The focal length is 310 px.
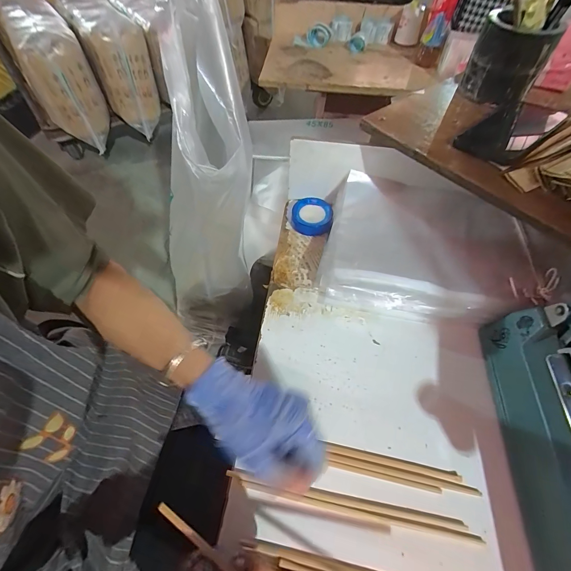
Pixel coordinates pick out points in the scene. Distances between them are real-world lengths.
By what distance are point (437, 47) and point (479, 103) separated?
0.726 meters

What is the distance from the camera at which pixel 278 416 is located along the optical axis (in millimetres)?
251

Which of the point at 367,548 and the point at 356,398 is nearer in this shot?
the point at 367,548

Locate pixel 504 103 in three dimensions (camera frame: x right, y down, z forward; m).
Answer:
(0.326, -0.271, 0.456)

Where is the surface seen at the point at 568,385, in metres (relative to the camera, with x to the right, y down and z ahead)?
(0.286, 0.101, 0.310)

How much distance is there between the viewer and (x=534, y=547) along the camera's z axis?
0.301m

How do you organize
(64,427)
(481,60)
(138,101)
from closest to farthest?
1. (64,427)
2. (481,60)
3. (138,101)

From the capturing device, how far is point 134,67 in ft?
3.890

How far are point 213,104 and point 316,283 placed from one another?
27.3cm

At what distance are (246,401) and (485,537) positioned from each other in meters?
0.271

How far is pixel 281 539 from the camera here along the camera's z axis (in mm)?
290

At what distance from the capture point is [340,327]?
16.49 inches

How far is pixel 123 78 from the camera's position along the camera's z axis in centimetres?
115.9

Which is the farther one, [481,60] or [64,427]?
[481,60]

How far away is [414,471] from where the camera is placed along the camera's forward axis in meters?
0.325

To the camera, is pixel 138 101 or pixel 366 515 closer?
pixel 366 515

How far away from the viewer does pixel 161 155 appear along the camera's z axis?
57.92 inches

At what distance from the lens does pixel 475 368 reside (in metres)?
0.395

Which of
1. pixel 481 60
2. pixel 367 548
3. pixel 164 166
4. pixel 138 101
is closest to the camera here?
pixel 367 548

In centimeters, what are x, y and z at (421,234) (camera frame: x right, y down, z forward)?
(19.9, -7.5, 44.9)

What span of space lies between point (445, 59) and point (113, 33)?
114.6 centimetres

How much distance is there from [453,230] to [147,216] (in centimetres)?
110.9

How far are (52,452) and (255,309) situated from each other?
49.6cm
